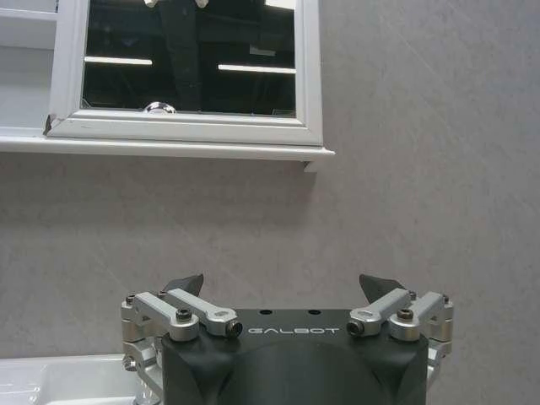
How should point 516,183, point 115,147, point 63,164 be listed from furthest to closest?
1. point 516,183
2. point 63,164
3. point 115,147

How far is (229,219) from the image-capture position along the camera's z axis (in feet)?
2.227

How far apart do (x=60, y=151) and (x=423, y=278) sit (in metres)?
0.755

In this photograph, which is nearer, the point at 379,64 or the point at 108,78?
the point at 108,78

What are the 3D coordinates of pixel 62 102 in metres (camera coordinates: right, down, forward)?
(-0.349, -0.176, 0.562)

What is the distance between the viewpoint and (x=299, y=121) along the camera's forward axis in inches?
23.96

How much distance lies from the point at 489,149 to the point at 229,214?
0.626m

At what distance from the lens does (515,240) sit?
745 mm

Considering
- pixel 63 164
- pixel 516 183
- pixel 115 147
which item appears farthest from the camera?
pixel 516 183

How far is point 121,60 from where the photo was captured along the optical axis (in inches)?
23.51

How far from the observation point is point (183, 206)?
2.204 feet

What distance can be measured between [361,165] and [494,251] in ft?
1.181

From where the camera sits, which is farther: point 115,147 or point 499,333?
point 499,333

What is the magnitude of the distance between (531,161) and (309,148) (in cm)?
57.9

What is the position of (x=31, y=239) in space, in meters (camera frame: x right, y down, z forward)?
(-0.451, 0.066, 0.631)

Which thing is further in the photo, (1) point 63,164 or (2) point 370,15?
(2) point 370,15

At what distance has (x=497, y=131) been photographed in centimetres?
78.0

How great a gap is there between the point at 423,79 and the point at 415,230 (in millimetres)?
361

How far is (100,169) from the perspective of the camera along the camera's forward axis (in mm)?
663

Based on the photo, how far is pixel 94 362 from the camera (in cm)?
59.2

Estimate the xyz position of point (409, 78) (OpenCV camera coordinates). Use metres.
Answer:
(0.339, -0.297, 0.773)

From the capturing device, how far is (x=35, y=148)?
0.561 metres

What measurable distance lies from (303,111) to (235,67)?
0.508ft
